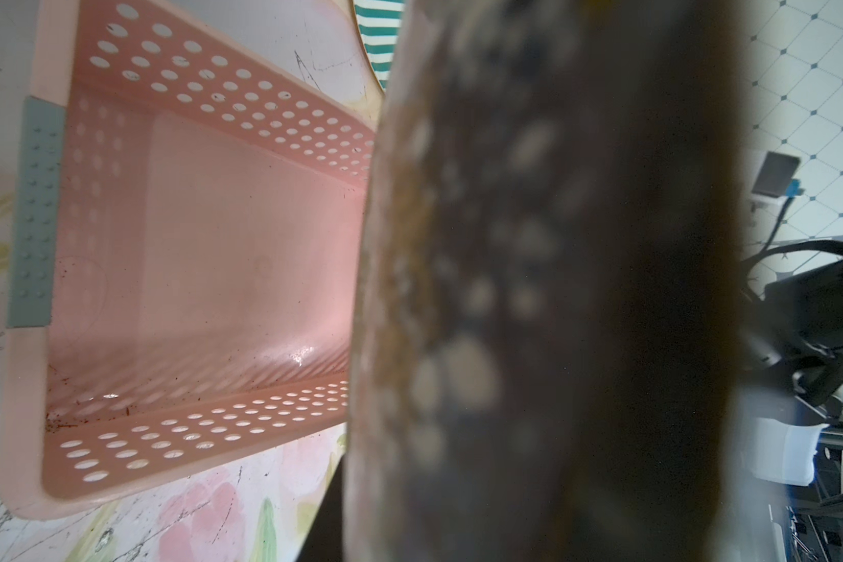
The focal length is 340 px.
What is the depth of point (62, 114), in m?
0.133
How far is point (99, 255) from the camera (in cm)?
20.2
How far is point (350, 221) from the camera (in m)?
0.367
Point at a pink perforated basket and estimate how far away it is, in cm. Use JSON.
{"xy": [183, 366], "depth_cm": 23.2}
